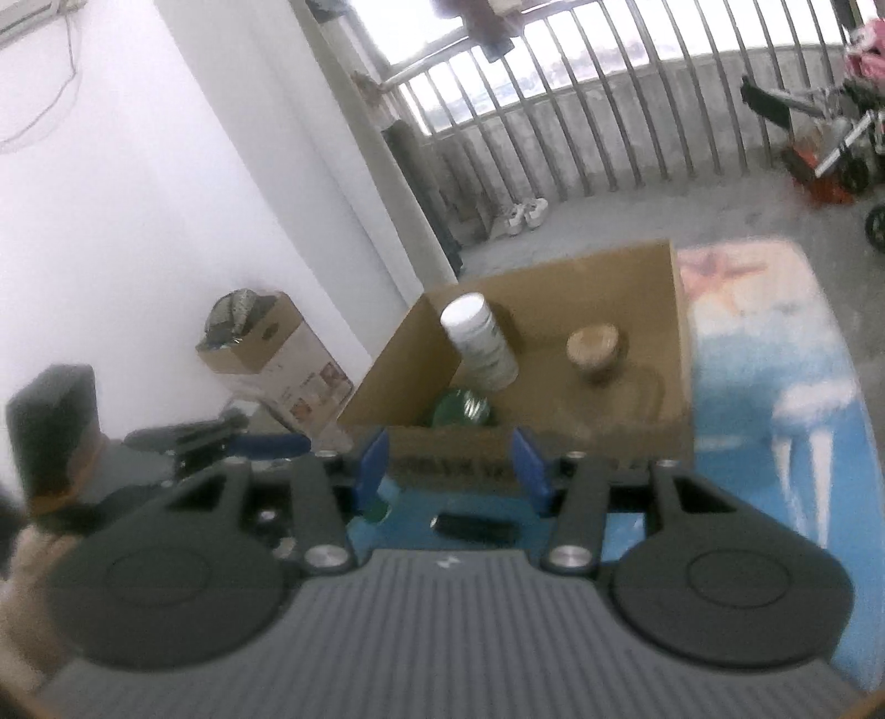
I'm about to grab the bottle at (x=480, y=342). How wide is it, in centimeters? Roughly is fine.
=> 6
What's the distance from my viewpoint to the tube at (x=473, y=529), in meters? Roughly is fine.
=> 0.35
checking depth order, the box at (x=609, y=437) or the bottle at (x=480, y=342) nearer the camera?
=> box
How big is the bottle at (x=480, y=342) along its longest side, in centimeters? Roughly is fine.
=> 12
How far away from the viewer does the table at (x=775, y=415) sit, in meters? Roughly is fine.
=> 0.29
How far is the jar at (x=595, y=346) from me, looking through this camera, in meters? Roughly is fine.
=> 0.43
